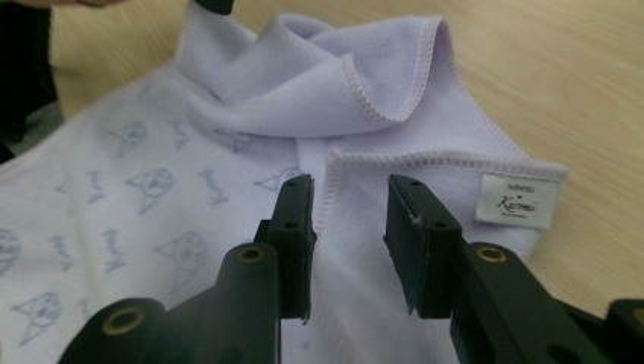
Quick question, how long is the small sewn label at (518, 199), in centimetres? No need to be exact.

3 cm.

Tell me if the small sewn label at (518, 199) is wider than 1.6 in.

No.

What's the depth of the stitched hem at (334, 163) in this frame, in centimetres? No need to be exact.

15 cm.

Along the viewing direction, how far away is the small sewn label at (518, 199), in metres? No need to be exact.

0.12 m.

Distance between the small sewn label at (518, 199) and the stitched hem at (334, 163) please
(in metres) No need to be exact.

0.08 m.

